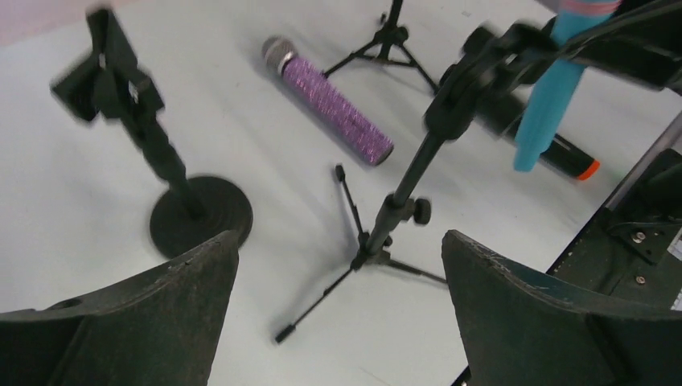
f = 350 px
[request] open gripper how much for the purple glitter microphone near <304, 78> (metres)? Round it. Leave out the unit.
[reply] 0.04
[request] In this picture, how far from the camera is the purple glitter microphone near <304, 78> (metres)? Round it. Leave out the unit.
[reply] 0.46
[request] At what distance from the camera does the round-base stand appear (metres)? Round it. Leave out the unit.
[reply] 0.37
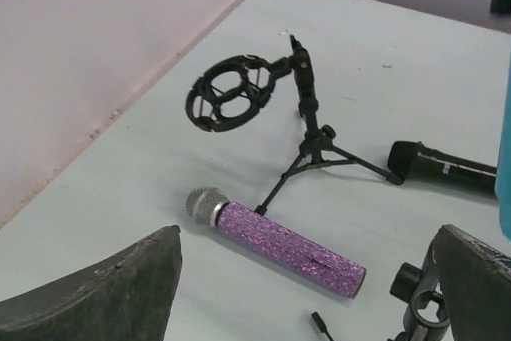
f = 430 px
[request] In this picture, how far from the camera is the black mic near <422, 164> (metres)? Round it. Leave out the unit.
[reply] 0.53
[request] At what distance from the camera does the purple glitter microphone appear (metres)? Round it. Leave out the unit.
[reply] 0.50
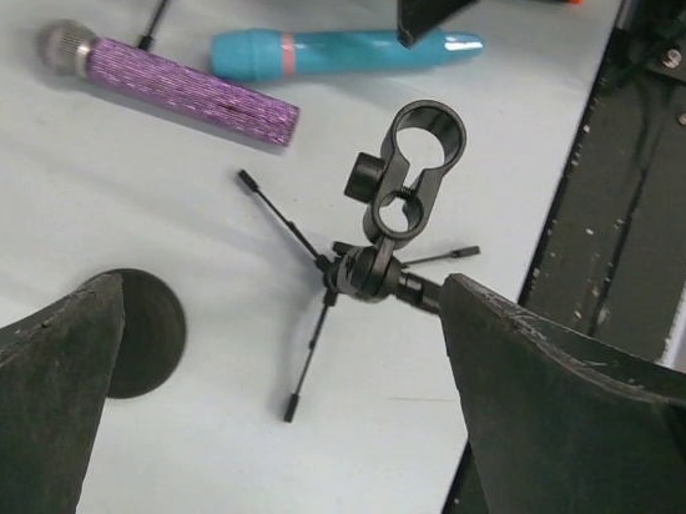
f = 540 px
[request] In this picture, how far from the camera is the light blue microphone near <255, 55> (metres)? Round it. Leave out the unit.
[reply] 0.45
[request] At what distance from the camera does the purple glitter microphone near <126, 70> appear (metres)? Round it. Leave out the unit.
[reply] 0.46
